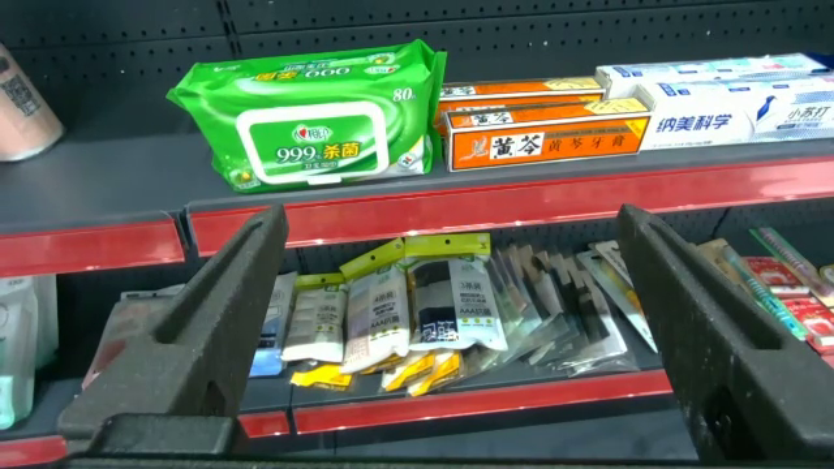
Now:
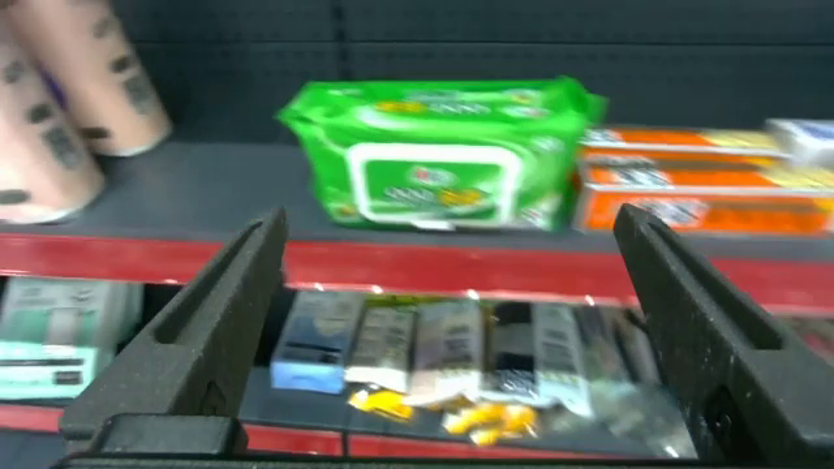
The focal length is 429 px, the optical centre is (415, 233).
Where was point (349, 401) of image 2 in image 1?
[291, 380]
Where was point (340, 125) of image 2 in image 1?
[223, 95]
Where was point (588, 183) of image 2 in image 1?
[450, 128]
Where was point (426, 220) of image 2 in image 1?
[316, 176]
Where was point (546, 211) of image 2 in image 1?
[416, 155]
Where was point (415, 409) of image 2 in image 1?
[352, 376]
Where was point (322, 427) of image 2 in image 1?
[270, 408]
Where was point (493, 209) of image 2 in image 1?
[371, 158]
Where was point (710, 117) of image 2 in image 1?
[559, 73]
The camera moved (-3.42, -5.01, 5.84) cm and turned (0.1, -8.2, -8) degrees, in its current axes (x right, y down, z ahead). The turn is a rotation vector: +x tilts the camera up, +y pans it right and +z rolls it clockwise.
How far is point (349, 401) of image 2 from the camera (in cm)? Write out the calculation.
Match in image 1: (291, 380)
Lens distortion: small
Corrected for the turn = (291, 380) rotated by (-0.1, 8.2, 8) degrees = (337, 362)
Parallax in y = 362 − 401 = -39 px
Pixels from centre = 362 − 233 = 129 px
Depth = (focal length × move down − pixels from centre × move ahead) / parallax = (429 × (-5.01) − 129 × 5.84) / (-39) = (-2149.29 − 753.36) / (-39) = -2902.65 / (-39) = 74.4 cm
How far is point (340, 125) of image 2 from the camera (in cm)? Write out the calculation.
Match in image 1: (223, 95)
Lens distortion: small
Corrected for the turn = (223, 95) rotated by (-0.1, 8.2, 8) degrees = (312, 82)
Parallax in y = 82 − 125 = -43 px
Pixels from centre = 82 − 233 = -151 px
Depth = (focal length × move down − pixels from centre × move ahead) / parallax = (429 × (-5.01) − (-151) × 5.84) / (-43) = (-2149.29 − (-881.84)) / (-43) = -1267.45 / (-43) = 29.5 cm
